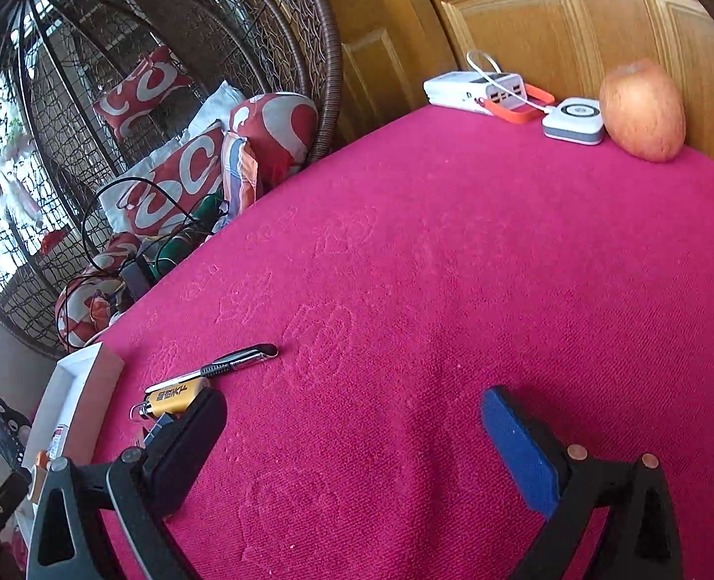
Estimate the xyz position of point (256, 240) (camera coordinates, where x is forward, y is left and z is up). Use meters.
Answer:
(0.308, 0.106, 0.053)

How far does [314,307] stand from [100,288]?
563 mm

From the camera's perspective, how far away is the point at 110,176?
702mm

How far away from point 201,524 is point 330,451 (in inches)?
3.69

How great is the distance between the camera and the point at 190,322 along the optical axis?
260 mm

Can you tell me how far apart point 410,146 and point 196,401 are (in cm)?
31.1

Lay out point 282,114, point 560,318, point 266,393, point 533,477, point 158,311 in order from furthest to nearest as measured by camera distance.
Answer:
point 282,114 → point 158,311 → point 266,393 → point 560,318 → point 533,477

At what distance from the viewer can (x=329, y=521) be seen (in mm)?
99

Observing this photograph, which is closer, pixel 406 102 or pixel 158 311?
pixel 158 311

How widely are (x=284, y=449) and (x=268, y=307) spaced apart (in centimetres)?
11.0

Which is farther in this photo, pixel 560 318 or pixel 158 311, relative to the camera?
pixel 158 311

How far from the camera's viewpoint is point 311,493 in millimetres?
111

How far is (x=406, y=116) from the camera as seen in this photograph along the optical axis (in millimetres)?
387

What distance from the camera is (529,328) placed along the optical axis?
12.0 cm

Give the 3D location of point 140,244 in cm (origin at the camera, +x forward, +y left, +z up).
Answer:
(65.2, 57.2, 12.5)

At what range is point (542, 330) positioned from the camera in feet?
0.379

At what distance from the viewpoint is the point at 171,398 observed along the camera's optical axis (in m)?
0.177

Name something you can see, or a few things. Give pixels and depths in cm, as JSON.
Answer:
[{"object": "yellow lighter", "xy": [175, 397], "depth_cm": 17.6}]
